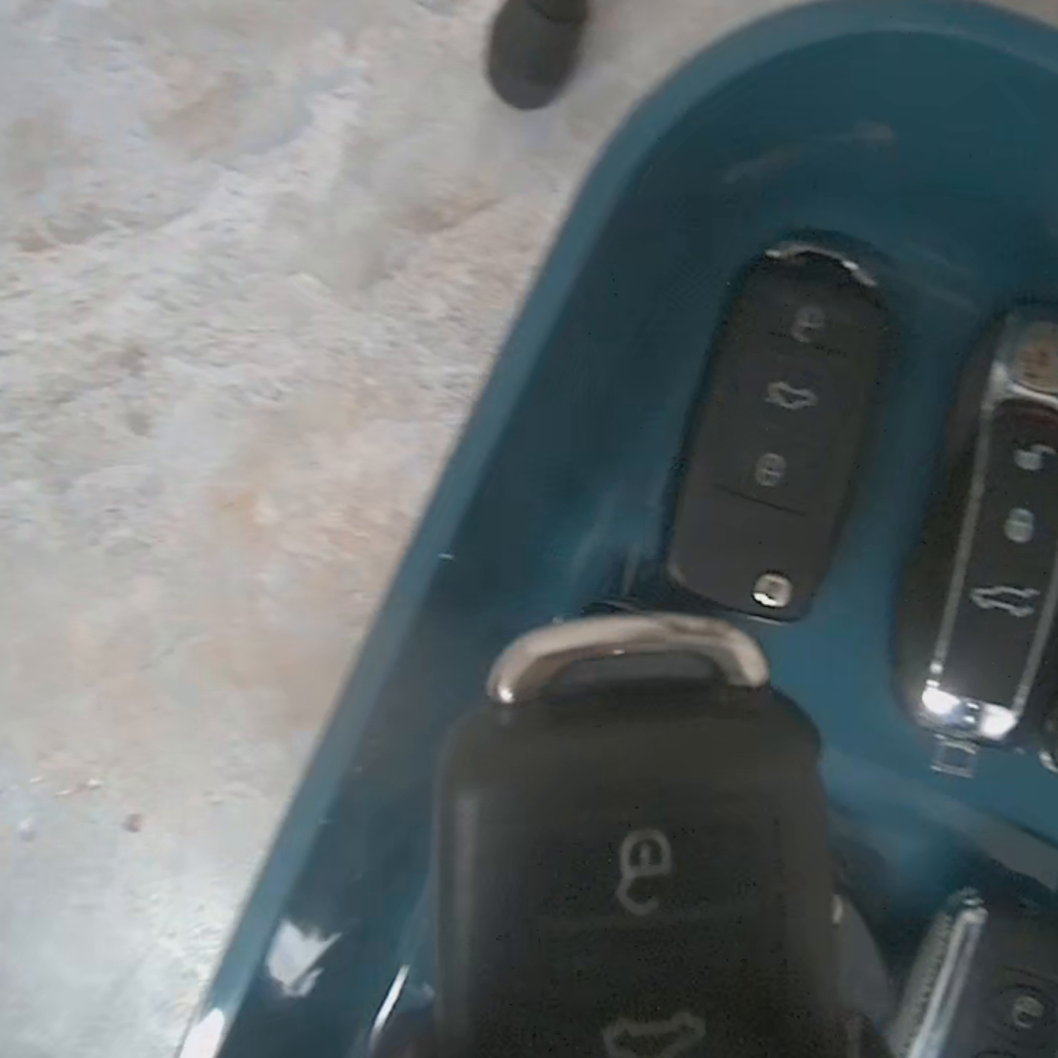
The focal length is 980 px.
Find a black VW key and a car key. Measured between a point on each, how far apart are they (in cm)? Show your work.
Black VW key: at (631, 836), depth ≈ 8.2 cm
Car key: at (981, 575), depth ≈ 18.2 cm
Difference in the image plane ≈ 6.6 cm
Depth difference = 18.2 − 8.2 = 10.0 cm
Distance = √(difference in the image plane² + depth difference²) = √(6.6² + 10.0²) = 12.0 cm
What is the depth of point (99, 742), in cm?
22.2
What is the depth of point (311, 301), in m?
0.223
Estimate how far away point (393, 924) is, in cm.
20.2
